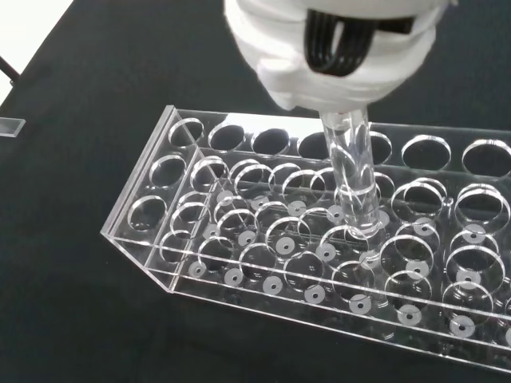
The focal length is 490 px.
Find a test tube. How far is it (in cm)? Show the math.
Pixel: (351, 179)
Endpoints: (335, 177), (374, 171)
Span in pixels = √((374 − 335)² + (177 − 171)²) = 39 px
Real span ≈ 1.5 cm
Distance from the camera = focal length × real span / span in pixels = 490 × 1.5 / 39 = 18.8 cm
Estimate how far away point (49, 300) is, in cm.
30.2
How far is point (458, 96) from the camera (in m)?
0.30
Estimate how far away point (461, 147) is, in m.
0.20
